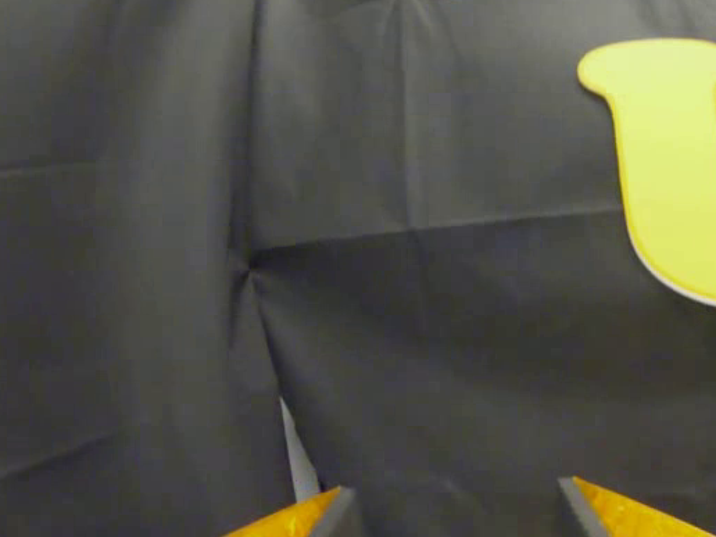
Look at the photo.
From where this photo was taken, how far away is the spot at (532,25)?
~447 millimetres.
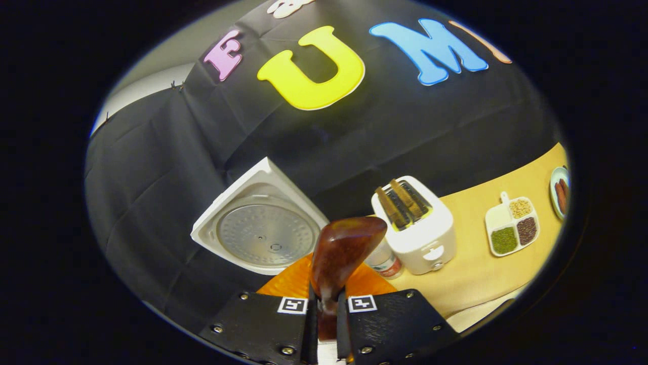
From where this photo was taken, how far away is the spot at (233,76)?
~446 millimetres.
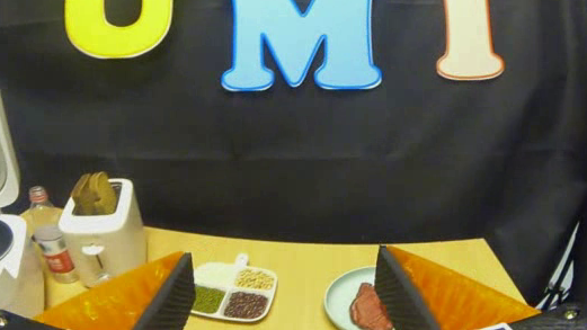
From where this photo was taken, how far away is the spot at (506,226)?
~784 millimetres.
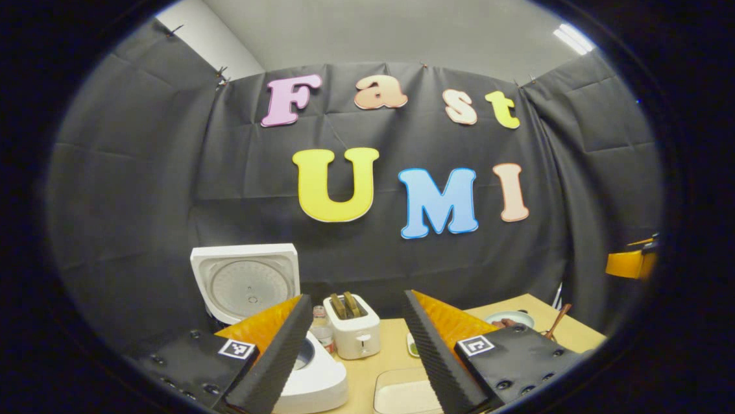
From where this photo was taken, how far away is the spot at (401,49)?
~1619 millimetres.
